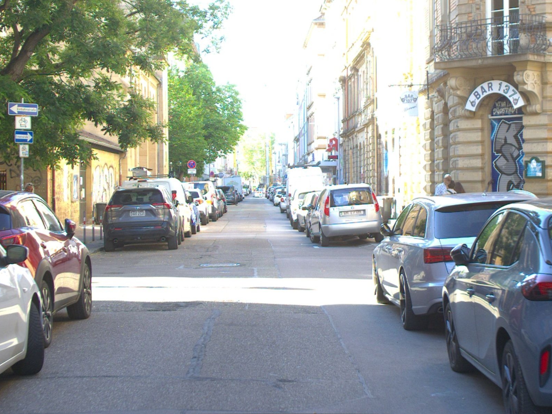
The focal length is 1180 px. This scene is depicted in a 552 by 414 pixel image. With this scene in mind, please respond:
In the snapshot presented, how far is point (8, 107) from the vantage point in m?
28.6

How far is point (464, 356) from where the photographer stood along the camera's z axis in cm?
988

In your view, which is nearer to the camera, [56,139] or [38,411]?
[38,411]

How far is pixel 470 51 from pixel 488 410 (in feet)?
80.6

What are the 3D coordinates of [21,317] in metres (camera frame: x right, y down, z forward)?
(-1.88, 0.81, 8.78)

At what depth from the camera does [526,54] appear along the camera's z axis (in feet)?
98.8

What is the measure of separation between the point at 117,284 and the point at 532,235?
11.6 meters

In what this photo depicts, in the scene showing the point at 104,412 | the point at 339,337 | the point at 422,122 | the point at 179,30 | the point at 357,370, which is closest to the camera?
the point at 104,412

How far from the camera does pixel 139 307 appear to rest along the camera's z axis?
1529 centimetres

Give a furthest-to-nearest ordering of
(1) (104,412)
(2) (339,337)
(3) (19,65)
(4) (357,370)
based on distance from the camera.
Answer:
(3) (19,65) → (2) (339,337) → (4) (357,370) → (1) (104,412)

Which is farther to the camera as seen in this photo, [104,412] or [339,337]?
[339,337]

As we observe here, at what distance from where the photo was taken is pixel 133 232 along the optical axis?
29.6m

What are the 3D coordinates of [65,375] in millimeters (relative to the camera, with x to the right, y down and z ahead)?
(-1729, 1372, 9733)

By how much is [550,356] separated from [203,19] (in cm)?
3229

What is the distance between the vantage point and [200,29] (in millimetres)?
34368

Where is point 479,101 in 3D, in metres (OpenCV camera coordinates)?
(5.25, -2.71, 30.55)

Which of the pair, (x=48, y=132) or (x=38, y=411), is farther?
(x=48, y=132)

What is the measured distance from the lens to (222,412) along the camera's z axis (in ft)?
26.4

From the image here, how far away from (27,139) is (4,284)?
23300 mm

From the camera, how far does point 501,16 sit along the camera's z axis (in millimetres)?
30752

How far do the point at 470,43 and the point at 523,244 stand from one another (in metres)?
24.1

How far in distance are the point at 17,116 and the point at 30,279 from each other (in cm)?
2165

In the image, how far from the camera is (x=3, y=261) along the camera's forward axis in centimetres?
897
